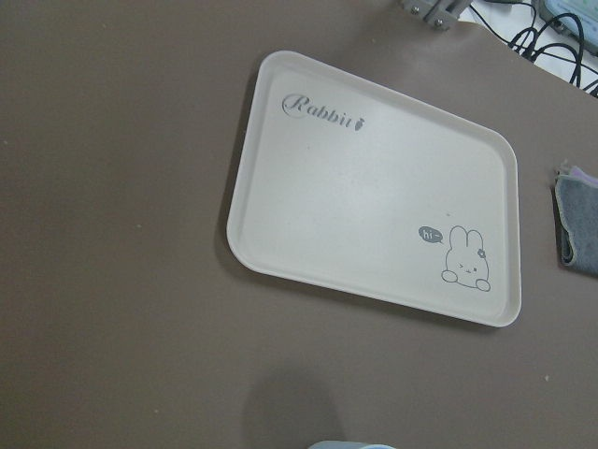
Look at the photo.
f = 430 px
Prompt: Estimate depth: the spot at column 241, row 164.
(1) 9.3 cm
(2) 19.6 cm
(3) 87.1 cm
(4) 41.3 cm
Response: 4

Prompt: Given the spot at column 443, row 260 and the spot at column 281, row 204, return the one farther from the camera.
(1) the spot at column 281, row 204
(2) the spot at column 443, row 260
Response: 2

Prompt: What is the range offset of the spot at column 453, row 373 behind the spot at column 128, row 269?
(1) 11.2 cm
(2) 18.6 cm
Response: 1

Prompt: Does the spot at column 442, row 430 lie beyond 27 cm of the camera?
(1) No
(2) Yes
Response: 2

